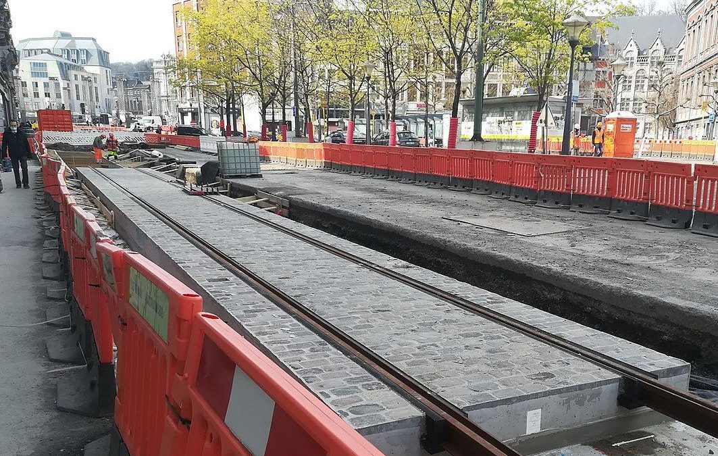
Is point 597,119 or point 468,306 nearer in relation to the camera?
point 468,306

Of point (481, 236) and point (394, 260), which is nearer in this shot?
point (394, 260)

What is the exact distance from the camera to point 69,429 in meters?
4.35

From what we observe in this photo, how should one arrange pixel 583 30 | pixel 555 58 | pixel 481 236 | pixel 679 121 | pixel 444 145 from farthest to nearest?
pixel 679 121 → pixel 444 145 → pixel 555 58 → pixel 583 30 → pixel 481 236

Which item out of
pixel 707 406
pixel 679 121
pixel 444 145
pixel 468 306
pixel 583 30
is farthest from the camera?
pixel 679 121

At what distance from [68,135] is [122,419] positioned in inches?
1868

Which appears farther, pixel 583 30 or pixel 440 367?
pixel 583 30

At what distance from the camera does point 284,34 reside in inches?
1682

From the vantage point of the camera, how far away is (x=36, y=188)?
751 inches

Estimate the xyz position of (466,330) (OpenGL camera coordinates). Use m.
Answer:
(0.96, -0.92, -5.18)

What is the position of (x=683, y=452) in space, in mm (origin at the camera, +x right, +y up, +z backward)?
(2069, -1436, -3684)

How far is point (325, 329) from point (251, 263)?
286cm

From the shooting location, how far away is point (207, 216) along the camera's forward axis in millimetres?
12000

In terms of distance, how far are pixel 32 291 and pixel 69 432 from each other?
431 cm

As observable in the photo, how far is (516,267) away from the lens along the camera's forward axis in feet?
26.7

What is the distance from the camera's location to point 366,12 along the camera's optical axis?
32000mm

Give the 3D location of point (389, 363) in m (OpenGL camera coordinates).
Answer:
(0.23, -1.03, -4.37)

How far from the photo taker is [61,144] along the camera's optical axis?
4300 centimetres

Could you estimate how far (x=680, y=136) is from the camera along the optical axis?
68.2 m

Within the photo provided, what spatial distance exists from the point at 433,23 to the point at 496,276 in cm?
2717

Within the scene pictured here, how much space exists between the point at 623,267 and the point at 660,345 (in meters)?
1.70

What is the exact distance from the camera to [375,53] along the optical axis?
3616cm

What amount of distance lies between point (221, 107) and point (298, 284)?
213ft
